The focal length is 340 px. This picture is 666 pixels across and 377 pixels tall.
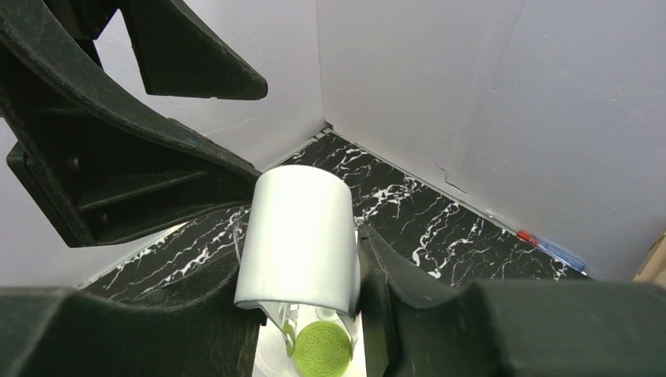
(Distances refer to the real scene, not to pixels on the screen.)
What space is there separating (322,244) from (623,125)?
562mm

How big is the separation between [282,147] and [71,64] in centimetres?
79.3

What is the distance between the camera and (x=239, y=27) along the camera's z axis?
636 millimetres

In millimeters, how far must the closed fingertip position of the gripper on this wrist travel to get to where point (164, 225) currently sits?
68

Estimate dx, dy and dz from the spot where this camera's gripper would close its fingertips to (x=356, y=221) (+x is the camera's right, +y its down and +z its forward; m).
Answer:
(0.054, 0.043, 0.544)

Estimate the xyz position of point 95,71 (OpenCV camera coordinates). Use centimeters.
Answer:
(-7.5, -3.8, 10.6)

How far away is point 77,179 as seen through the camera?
0.403 feet

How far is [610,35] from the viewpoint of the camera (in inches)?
17.35

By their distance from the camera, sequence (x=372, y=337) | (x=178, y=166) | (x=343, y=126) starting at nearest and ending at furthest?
(x=372, y=337), (x=178, y=166), (x=343, y=126)

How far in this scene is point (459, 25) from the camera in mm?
570

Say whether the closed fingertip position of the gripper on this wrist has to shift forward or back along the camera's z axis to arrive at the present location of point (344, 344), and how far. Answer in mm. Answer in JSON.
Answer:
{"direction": "forward", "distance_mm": 118}

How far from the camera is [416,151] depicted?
776 millimetres

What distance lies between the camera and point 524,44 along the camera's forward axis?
51.7 cm

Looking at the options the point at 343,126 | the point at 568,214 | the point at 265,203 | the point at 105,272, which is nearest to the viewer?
the point at 265,203

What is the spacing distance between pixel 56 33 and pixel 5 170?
550mm

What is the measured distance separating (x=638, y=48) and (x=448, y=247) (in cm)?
39.7

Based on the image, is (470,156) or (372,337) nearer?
(372,337)

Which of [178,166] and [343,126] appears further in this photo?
[343,126]

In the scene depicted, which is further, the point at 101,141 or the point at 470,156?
the point at 470,156

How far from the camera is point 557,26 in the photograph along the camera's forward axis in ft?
1.561

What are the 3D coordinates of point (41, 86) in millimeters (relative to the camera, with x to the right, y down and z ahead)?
(-87, -32, 101)

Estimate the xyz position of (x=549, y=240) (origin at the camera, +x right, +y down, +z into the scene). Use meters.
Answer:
(0.408, 0.092, 0.639)

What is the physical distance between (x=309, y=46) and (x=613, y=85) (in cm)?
57.9

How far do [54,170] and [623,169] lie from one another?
2.131 feet

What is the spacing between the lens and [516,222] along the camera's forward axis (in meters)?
0.672

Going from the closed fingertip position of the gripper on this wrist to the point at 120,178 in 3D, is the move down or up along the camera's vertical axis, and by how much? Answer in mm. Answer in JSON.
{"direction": "up", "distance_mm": 23}

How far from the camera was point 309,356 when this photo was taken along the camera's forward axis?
0.262 metres
